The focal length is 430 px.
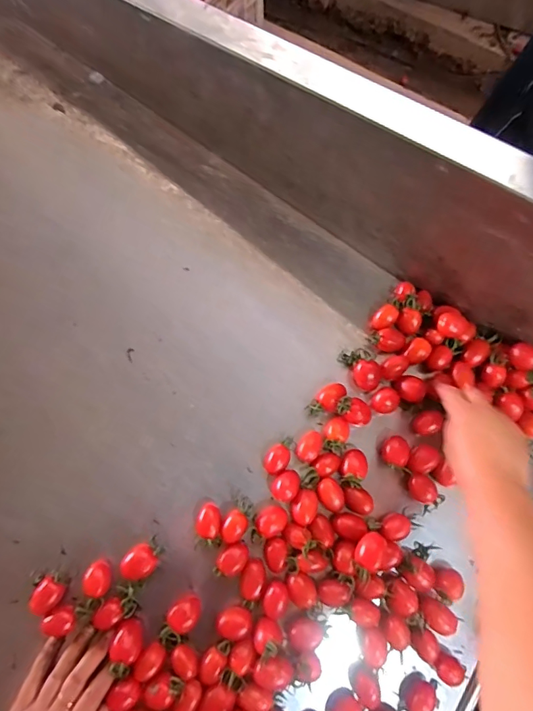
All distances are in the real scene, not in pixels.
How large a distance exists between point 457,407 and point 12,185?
565 millimetres

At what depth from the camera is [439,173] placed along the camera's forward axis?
0.378m

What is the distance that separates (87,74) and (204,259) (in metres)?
0.288

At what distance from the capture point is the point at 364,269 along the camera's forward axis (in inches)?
21.79

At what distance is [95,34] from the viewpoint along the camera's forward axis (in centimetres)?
51.1

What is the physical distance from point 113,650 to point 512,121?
26.02 inches

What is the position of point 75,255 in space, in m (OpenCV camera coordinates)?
(-0.228, -0.119, 0.514)

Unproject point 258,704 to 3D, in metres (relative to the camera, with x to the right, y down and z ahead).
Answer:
(-0.007, 0.330, 0.408)

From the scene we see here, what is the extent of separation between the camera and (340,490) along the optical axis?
46.6 centimetres

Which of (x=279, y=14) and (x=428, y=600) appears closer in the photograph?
(x=428, y=600)

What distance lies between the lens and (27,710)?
0.394 metres

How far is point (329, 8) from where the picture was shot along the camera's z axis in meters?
1.461

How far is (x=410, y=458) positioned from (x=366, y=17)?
1.575 metres

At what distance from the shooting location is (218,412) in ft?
1.641

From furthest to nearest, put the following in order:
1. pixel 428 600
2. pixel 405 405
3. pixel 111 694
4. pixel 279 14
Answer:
pixel 279 14 > pixel 405 405 > pixel 428 600 > pixel 111 694

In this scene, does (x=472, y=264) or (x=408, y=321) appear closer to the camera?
(x=472, y=264)

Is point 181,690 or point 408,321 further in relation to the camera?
point 408,321

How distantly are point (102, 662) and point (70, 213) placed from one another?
48.4cm

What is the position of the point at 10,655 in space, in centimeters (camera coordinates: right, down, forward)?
(-25.1, 29.4, 42.3)

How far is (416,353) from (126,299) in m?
0.353

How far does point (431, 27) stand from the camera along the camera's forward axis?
1375 millimetres

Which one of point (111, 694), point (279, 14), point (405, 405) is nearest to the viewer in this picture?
point (111, 694)

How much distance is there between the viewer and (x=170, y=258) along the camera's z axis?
534 millimetres
